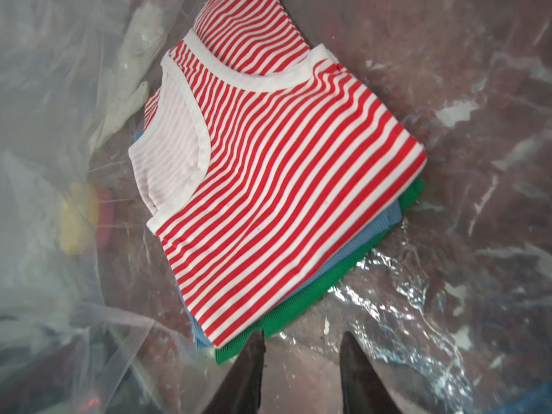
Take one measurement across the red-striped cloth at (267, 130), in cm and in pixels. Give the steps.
Real span ≈ 19.2 cm
Edges: (155, 233), (340, 65)
Apparent span = sqrt((340 - 155)^2 + (233 - 65)^2) = 250 px
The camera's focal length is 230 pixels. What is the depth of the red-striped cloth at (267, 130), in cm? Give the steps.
Distance from the camera = focal length * real span / apparent span = 230 * 19.2 / 250 = 17.7 cm
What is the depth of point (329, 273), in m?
0.160
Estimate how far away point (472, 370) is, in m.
0.128
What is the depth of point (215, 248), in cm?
18.4
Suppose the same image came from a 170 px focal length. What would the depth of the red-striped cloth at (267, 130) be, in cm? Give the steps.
Distance from the camera = focal length * real span / apparent span = 170 * 19.2 / 250 = 13.1 cm
